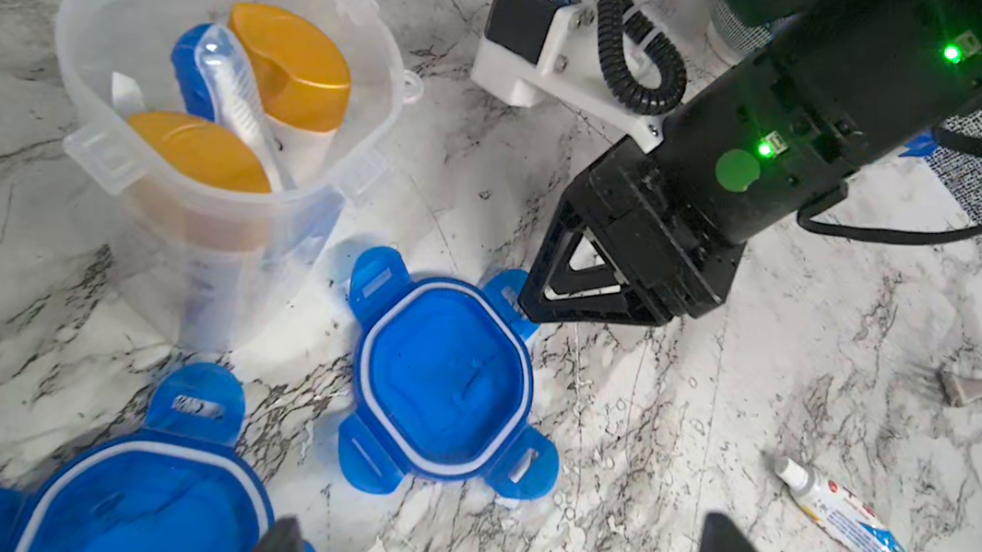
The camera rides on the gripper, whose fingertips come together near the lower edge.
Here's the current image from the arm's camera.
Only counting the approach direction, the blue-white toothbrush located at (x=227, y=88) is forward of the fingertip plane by 0.091 m.
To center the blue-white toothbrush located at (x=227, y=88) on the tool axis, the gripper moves 0.067 m to the left and 0.039 m up.
